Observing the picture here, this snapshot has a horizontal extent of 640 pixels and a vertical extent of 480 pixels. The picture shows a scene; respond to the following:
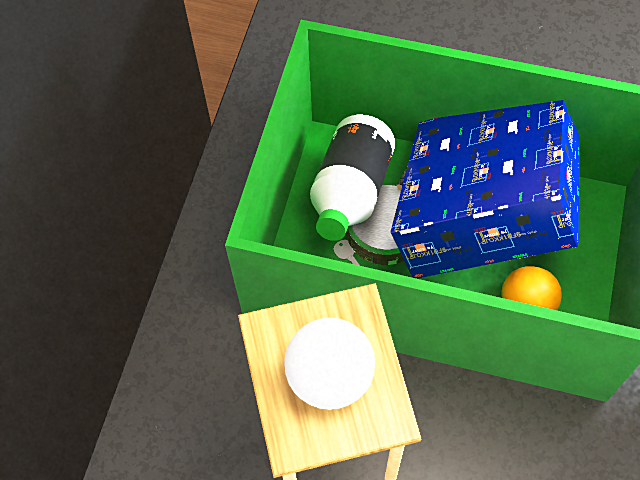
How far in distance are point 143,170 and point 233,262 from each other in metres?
0.66

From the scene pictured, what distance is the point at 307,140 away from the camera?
1083mm

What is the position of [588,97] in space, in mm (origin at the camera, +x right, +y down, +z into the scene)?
(264, -140, 928)

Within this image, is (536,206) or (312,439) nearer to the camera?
(312,439)

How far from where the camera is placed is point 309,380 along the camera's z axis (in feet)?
1.92

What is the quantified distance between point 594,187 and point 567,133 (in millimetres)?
148

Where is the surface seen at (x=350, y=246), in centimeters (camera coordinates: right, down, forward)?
(3.3, 0.7, 101.9)

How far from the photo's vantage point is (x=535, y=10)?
1.16m

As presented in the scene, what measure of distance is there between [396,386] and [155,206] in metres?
1.02

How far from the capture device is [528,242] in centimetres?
85.8

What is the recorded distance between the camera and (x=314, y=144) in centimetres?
108.1

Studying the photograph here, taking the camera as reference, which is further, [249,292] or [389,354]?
[249,292]

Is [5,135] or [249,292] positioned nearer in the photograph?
[249,292]

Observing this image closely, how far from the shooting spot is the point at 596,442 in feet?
3.04

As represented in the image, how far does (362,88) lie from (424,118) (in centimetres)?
7.7

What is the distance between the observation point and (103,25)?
1.21m

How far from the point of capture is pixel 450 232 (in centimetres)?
87.0
